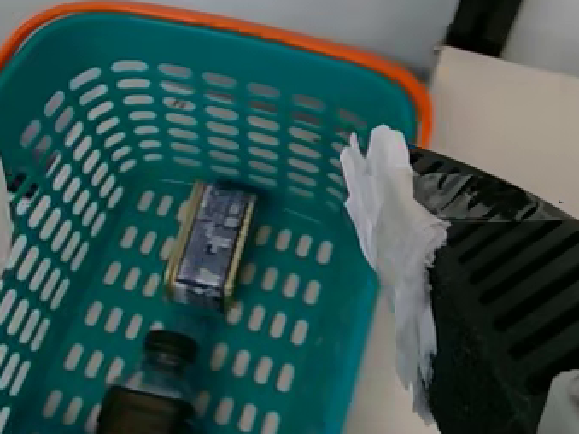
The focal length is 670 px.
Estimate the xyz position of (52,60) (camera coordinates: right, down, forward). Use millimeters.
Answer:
(-162, -107, 437)

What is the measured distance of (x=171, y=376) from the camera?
18.70 inches

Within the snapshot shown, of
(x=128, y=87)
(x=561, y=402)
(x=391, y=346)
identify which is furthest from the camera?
(x=128, y=87)

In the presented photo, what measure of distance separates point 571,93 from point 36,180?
1.231 feet

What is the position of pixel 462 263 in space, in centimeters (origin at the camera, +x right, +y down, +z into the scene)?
(2.4, 0.6, 9.5)

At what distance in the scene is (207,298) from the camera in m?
0.513

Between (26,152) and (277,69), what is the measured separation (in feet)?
0.592

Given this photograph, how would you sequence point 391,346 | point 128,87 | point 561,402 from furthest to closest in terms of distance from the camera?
point 128,87
point 391,346
point 561,402

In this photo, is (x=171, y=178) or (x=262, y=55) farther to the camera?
(x=171, y=178)

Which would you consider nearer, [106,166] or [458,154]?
[458,154]

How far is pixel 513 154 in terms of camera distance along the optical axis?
17.56 inches

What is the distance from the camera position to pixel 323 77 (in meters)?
0.436

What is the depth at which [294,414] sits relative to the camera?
1.664 ft

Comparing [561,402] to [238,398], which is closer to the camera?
[561,402]

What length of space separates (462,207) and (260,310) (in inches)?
17.91

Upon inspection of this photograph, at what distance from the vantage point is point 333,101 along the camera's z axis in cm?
44.9

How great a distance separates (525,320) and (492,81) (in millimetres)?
416

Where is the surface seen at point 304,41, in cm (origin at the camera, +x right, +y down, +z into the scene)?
(1.0, -11.6, 43.8)

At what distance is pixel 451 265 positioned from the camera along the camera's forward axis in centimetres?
9.5

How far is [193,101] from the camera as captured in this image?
50.0cm

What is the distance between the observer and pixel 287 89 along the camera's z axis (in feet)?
1.506

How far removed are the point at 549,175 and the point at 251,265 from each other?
0.242 metres

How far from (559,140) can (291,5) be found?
0.799 ft
